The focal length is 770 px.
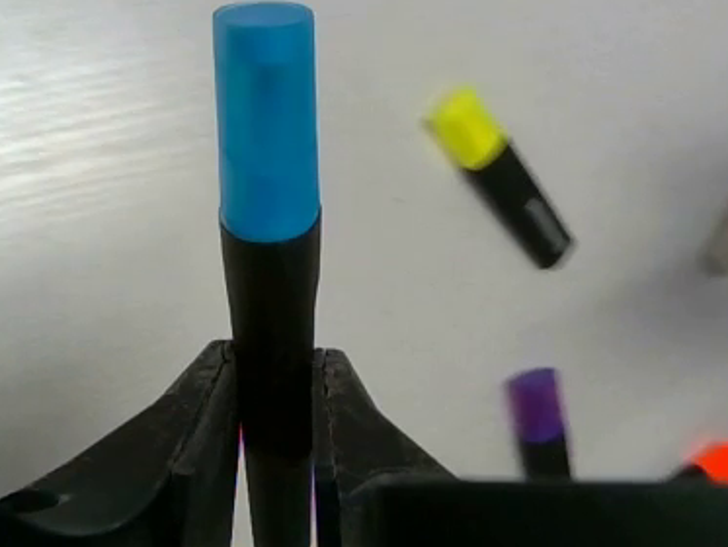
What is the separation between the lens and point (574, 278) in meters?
0.422

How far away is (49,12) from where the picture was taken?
281 millimetres

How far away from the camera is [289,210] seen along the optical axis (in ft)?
0.379

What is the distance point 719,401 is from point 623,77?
0.681 feet

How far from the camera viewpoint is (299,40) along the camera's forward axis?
10.5 centimetres

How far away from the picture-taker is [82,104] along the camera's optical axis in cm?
28.8

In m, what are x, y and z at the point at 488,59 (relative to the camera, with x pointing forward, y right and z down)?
(0.391, 0.062, -0.107)

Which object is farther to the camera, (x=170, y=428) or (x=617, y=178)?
(x=617, y=178)

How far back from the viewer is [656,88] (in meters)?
0.456

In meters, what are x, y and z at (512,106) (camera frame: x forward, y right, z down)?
(0.399, 0.075, -0.085)

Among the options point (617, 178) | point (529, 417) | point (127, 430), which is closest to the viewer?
point (127, 430)

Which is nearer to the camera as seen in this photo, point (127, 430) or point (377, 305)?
point (127, 430)

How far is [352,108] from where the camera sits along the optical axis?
13.77 inches

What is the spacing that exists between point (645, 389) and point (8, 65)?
371 millimetres

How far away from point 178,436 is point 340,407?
0.024m

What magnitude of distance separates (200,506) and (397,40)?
310 millimetres

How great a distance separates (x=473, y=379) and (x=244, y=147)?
294 millimetres

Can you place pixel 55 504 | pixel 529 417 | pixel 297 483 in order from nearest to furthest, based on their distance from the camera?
pixel 55 504
pixel 297 483
pixel 529 417

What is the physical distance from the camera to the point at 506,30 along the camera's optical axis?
0.397 metres

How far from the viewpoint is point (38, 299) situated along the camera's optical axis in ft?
0.917

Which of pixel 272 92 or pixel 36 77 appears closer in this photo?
pixel 272 92

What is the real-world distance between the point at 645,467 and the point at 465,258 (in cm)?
17.7

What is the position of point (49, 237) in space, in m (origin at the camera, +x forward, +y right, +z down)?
(0.282, -0.119, -0.014)
